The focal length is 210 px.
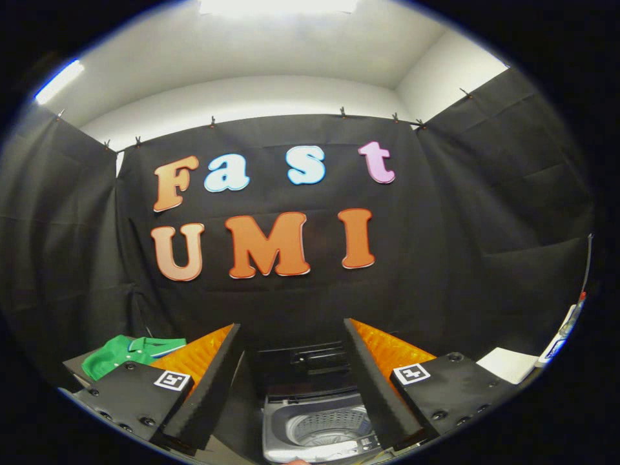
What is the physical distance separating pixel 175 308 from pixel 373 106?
2100 mm

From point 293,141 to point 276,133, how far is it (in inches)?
4.74

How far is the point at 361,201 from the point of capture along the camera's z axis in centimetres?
103.9

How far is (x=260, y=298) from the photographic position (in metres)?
0.928

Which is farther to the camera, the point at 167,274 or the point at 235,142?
the point at 235,142

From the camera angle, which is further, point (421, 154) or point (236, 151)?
point (421, 154)

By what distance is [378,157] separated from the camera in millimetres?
1107

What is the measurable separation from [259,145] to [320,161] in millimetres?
344

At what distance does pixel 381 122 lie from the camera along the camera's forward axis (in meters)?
1.192

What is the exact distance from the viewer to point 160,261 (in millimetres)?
872

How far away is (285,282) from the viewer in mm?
947

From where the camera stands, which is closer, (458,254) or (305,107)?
(458,254)

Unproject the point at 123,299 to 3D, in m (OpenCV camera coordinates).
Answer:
(-0.998, 0.418, 0.718)

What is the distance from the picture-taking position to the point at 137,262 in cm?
84.2

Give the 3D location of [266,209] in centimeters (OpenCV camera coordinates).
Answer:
(-20.6, -12.6, 97.3)

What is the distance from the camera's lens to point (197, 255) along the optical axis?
2.954 feet

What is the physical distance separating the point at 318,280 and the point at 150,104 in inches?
84.41
